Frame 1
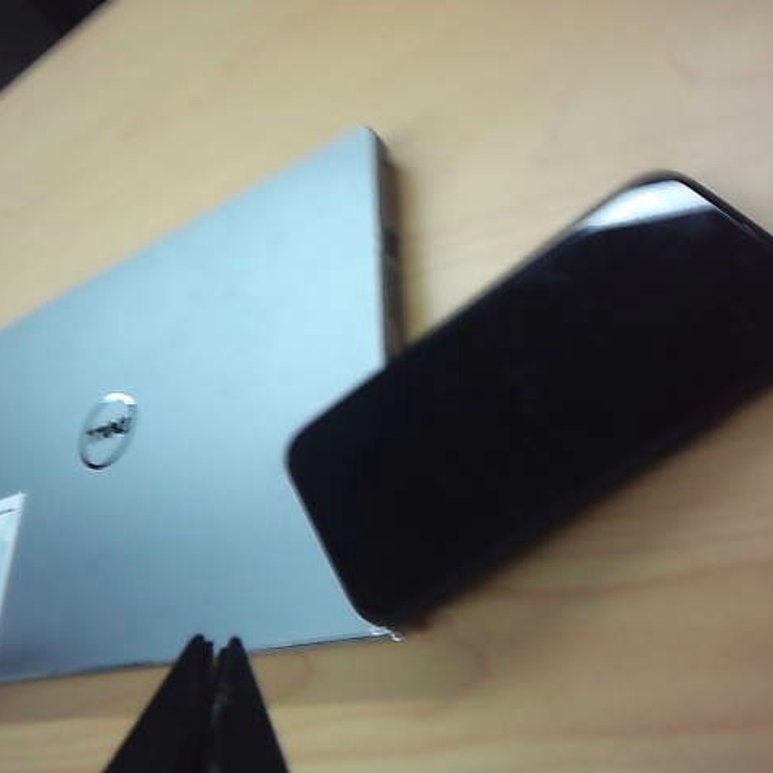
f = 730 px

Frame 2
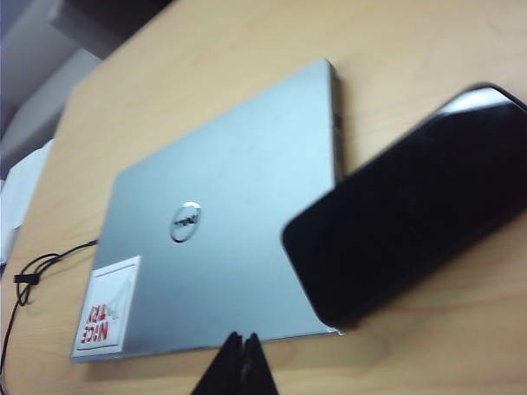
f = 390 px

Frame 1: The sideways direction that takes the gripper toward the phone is right.
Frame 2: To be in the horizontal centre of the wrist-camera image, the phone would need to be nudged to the left.
